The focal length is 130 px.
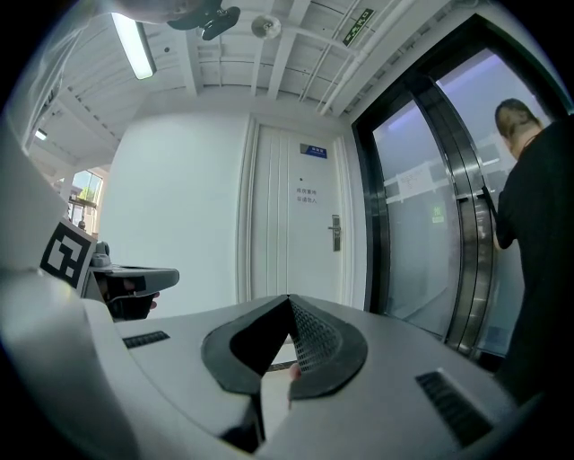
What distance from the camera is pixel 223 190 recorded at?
941 mm

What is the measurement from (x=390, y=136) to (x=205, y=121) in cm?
179.1

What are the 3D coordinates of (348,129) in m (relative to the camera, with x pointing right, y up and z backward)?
(0.731, 1.223, -1.362)

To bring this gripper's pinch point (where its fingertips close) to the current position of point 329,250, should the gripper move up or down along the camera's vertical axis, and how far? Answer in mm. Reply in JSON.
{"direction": "down", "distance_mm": 134}

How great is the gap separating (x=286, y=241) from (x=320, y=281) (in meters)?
0.48

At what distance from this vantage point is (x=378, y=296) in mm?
1177

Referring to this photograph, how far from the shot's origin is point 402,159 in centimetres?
94.4

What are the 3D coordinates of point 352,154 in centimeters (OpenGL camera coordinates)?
(70.8, 84.5, -132.2)

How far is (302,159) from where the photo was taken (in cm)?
118.2

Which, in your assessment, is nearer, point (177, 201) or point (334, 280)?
point (177, 201)

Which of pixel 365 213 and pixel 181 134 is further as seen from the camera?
pixel 365 213

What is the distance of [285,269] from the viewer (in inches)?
42.18

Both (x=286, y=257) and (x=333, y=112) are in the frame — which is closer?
(x=286, y=257)

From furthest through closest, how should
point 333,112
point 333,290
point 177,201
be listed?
1. point 333,112
2. point 333,290
3. point 177,201

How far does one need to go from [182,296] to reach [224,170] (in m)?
1.01

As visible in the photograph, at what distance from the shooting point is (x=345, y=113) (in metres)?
1.40

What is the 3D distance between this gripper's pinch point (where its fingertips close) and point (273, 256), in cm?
96.8

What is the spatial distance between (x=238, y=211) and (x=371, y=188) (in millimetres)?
1320

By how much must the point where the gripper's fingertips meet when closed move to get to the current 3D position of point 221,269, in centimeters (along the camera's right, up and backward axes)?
(-47.4, -23.2, -79.0)

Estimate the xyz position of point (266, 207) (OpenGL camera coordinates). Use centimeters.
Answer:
(-17.6, 18.0, -106.8)

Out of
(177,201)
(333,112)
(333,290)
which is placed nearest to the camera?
(177,201)

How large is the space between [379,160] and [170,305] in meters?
2.32

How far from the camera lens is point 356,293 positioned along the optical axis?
3.917ft

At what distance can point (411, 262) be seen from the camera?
90.1cm

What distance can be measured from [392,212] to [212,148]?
5.608ft

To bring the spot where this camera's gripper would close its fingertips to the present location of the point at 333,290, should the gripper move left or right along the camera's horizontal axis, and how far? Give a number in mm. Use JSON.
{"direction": "right", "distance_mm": 421}

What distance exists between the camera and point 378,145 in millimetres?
1180
